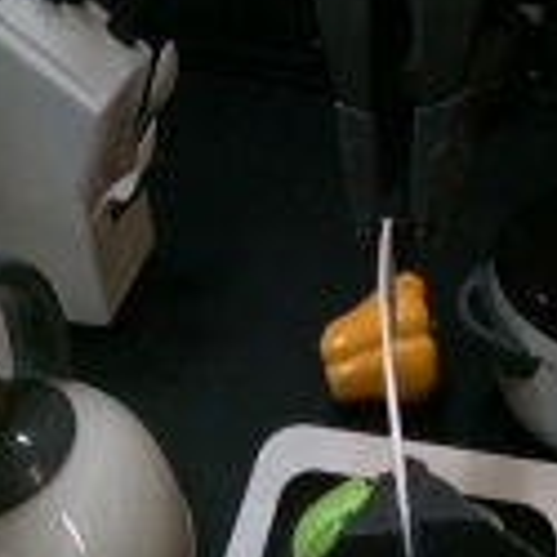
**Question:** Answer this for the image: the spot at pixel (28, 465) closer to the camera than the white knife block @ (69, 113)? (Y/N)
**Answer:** Y

